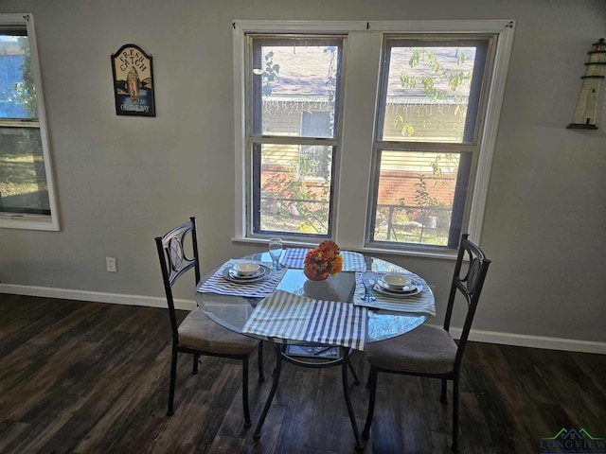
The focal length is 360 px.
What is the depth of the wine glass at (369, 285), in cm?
173.7
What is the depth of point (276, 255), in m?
1.837
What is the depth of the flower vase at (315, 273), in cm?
167.9
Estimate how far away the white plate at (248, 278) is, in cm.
172.7
